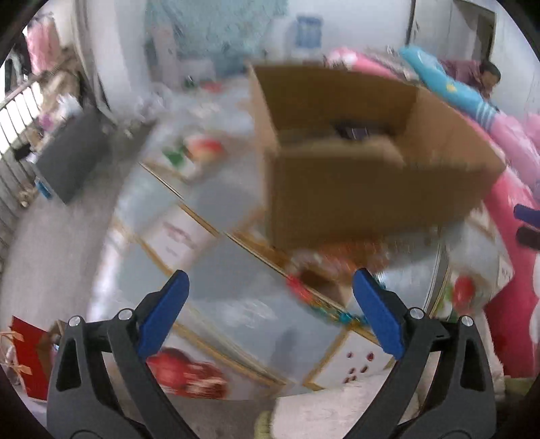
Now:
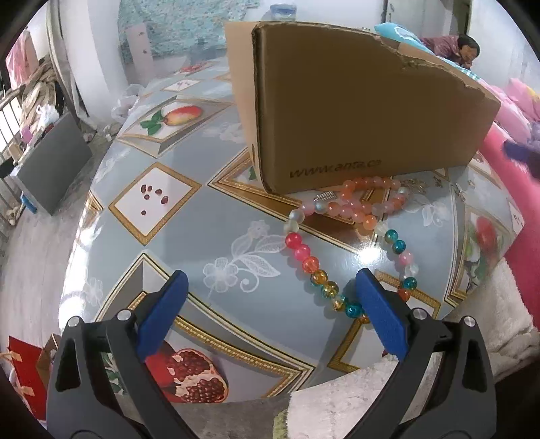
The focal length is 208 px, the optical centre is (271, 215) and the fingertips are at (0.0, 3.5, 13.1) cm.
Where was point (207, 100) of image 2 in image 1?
[230, 137]
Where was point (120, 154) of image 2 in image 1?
[145, 182]
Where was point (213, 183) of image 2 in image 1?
[231, 234]
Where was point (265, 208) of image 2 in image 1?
[272, 263]
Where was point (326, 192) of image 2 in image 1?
[321, 252]
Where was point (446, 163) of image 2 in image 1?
[440, 221]
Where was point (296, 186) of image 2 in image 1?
[298, 247]
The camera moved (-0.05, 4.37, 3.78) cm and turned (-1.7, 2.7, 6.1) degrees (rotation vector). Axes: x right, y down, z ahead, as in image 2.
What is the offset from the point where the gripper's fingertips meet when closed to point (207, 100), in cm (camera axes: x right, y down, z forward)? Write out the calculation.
In image 1: (230, 137)
Lens distortion: too large to triangulate
Depth ≈ 26.3 cm
Right of the camera ≈ -9.5 cm
Down from the camera ≈ -17.0 cm
Offset = (right, down, depth) - fingertips = (-9.5, -17.0, 26.3) - (0.0, 3.5, 13.1) = (-9.5, -20.5, 13.2) cm
Between the fingers? no
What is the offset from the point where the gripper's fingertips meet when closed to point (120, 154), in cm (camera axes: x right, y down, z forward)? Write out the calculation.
In image 1: (145, 182)
Lens distortion: too large to triangulate
Depth ≈ 19.9 cm
Right of the camera ≈ -18.8 cm
Down from the camera ≈ -7.5 cm
Offset = (right, down, depth) - fingertips = (-18.8, -7.5, 19.9) - (0.0, 3.5, 13.1) = (-18.8, -11.0, 6.8) cm
Between the fingers? no
